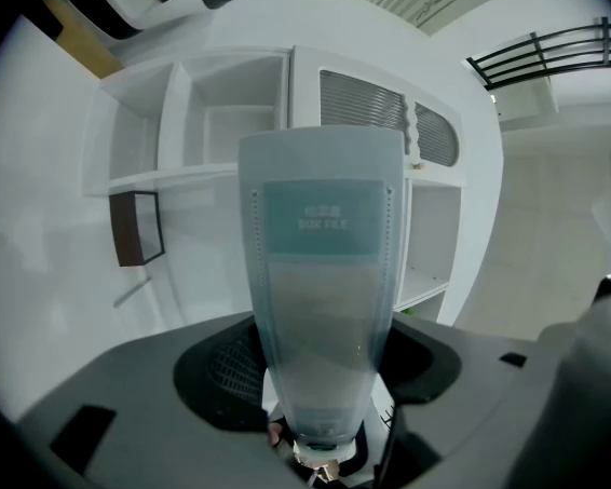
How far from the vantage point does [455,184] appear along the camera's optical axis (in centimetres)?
40.4

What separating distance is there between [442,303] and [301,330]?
809mm

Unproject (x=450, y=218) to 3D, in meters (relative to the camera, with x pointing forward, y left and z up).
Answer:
(0.500, -0.572, 0.094)

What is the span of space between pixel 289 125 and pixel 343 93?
0.15 meters

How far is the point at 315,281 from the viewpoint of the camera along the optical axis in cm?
5.8

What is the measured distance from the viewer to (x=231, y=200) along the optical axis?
1.645ft

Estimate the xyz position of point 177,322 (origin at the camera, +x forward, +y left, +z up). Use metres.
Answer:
(0.534, 0.508, -0.313)

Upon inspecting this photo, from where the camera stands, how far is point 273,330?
68 mm

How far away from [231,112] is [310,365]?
2.077 feet

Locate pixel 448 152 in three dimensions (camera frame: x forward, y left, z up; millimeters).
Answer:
(371, -467, 296)

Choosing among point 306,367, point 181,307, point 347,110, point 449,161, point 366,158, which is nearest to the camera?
point 366,158

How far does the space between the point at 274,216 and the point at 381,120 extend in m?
0.42

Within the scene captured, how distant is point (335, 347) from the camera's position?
0.07 m

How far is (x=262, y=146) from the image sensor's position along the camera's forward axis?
5.0cm

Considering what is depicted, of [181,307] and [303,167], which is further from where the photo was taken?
[181,307]

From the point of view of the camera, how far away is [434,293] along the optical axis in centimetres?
51.6

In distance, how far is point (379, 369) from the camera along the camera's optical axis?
0.07 meters

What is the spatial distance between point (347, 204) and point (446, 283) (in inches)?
29.94

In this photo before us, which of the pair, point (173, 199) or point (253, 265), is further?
point (173, 199)

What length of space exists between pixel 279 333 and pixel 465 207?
135.2cm

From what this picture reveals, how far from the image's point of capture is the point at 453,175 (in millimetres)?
393

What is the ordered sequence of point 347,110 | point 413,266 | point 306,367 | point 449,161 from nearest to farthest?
1. point 306,367
2. point 347,110
3. point 449,161
4. point 413,266

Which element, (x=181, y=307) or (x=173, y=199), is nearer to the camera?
(x=173, y=199)
